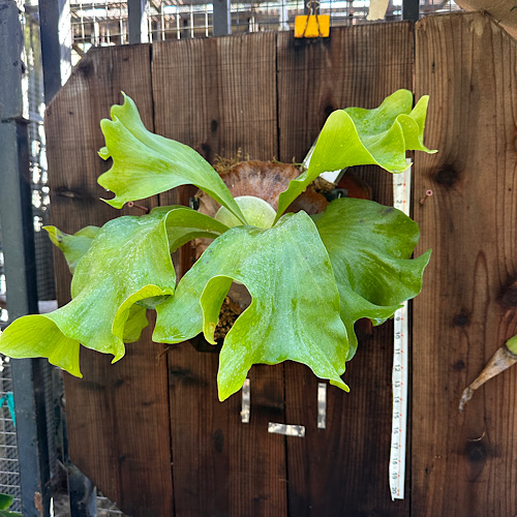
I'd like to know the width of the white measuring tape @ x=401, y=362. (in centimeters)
About 2.0 cm, judging by the image.
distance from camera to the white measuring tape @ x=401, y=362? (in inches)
About 36.8 in from the camera.
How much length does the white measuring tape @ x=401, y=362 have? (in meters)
Approximately 0.520 m.
